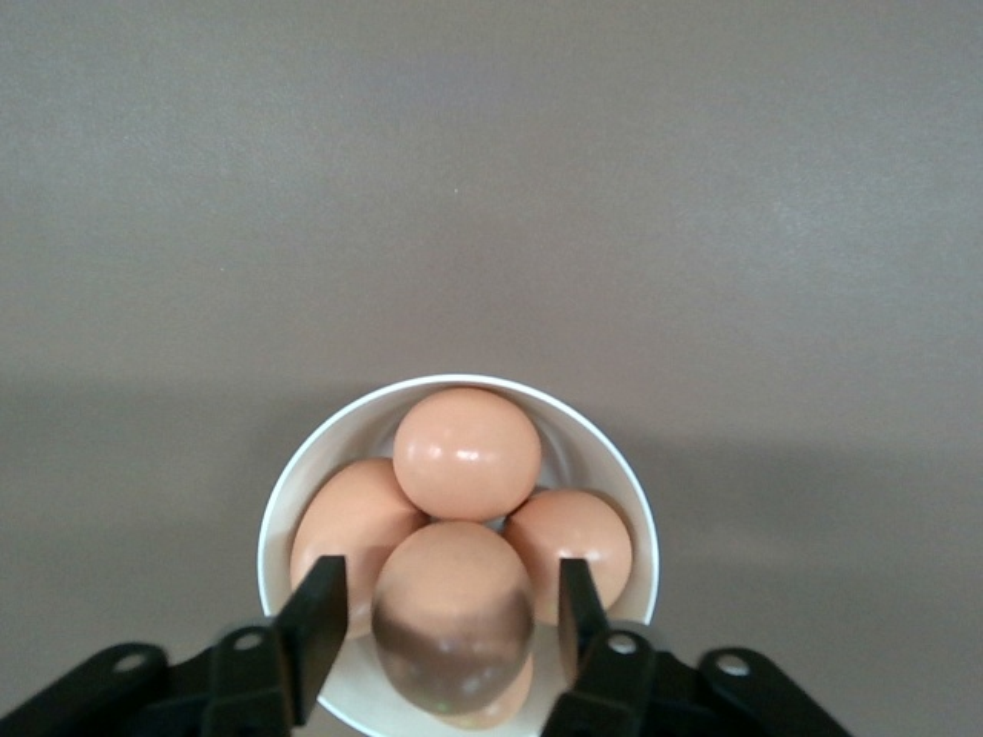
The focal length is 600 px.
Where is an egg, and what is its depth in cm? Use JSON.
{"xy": [466, 446], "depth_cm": 16.6}
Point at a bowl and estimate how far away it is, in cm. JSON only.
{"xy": [581, 459], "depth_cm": 19.1}
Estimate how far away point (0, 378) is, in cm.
21.1
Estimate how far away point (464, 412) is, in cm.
16.8
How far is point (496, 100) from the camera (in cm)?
20.3
